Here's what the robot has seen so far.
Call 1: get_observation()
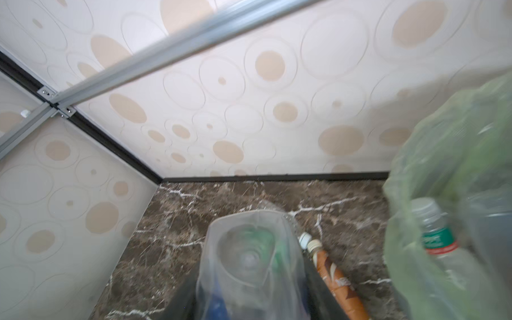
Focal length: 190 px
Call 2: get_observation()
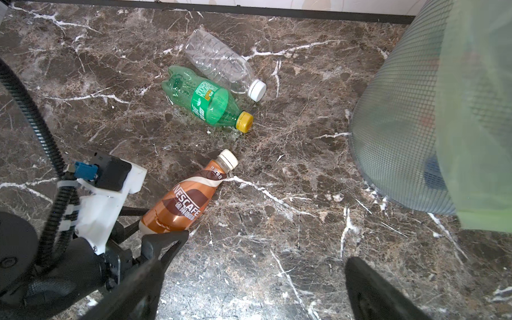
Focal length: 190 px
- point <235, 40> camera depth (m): 0.38
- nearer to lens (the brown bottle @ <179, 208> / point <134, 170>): point <134, 170>
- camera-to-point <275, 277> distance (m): 0.29
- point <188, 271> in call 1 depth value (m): 0.54
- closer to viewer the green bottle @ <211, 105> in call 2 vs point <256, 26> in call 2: green bottle @ <211, 105> in call 2
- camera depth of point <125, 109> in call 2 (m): 0.37
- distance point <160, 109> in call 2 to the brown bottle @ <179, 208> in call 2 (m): 0.20
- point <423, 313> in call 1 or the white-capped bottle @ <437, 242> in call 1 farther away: white-capped bottle @ <437, 242> in call 1
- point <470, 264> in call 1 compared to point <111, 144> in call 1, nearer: point <470, 264> in call 1
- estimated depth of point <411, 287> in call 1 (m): 0.16
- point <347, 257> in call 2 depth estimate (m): 0.29
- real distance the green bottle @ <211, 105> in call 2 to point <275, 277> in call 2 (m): 0.27
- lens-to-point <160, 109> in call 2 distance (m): 0.36
